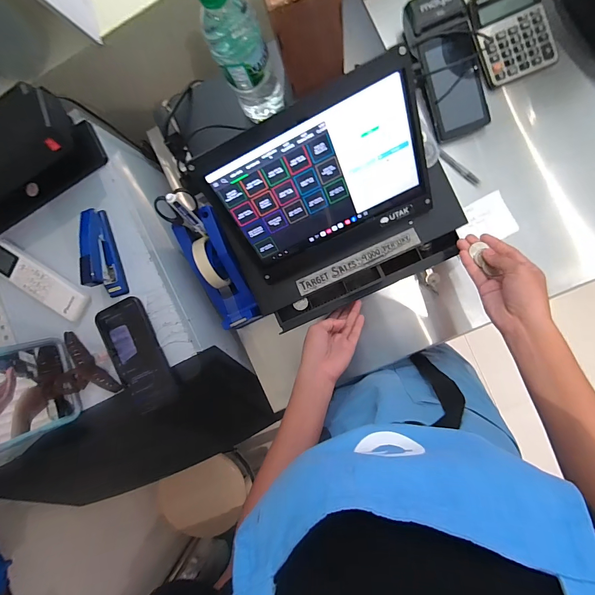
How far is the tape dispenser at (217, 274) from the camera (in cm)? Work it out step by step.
Edge pixels: (194, 212), (247, 324)
True size across the view ≈ 20.2 cm
Size in pixels = √((247 - 194)² + (324 - 212)²) = 124 px
Focal length ≈ 330 px
Depth = focal length × true size / size in pixels = 330 × 20.2 / 124 = 53.8 cm
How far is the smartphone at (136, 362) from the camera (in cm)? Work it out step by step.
Edge pixels: (114, 304), (160, 408)
True size across the view ≈ 17.6 cm
Size in pixels = √((160 - 114)² + (408 - 304)²) = 114 px
Depth = focal length × true size / size in pixels = 330 × 17.6 / 114 = 50.9 cm
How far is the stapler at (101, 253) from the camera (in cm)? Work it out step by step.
Edge pixels: (86, 209), (111, 297)
True size across the view ≈ 13.6 cm
Size in pixels = √((111 - 86)² + (297 - 209)²) = 91 px
Depth = focal length × true size / size in pixels = 330 × 13.6 / 91 = 49.3 cm
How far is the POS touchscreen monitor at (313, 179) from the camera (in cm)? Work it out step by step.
Edge pixels: (210, 202), (414, 87)
True size across the view ≈ 30.6 cm
Size in pixels = √((414 - 210)² + (202 - 87)²) = 234 px
Depth = focal length × true size / size in pixels = 330 × 30.6 / 234 = 43.2 cm
